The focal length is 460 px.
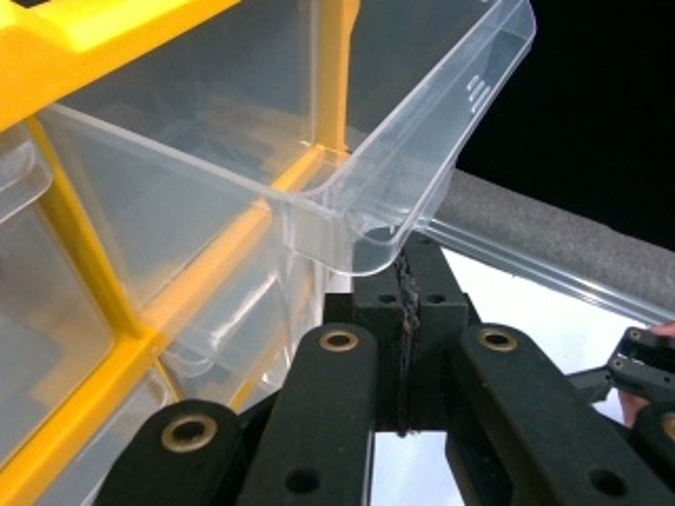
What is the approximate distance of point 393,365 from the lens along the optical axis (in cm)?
8.4

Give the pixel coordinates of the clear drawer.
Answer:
(408, 117)

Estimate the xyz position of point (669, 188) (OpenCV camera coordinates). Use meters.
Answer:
(0.796, -0.154, 1.070)

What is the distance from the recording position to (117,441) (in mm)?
147

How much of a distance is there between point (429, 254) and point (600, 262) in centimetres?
129.6

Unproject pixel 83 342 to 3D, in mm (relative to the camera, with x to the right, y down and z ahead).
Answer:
(-72, 25, 129)

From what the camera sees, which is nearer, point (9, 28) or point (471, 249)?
point (9, 28)

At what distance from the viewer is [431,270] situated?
9.3 cm

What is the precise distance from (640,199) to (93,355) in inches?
51.22

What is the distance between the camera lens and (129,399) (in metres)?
0.149

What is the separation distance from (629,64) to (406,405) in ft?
3.684

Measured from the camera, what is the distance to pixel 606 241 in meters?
1.242

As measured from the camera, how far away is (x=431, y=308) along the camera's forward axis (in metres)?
0.080

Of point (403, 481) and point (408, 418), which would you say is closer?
point (408, 418)

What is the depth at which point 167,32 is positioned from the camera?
98 mm

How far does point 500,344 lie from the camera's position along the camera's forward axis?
0.072m

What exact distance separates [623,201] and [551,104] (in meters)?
0.325

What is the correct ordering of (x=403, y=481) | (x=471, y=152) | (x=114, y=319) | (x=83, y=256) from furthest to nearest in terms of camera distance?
(x=471, y=152) > (x=403, y=481) > (x=114, y=319) > (x=83, y=256)
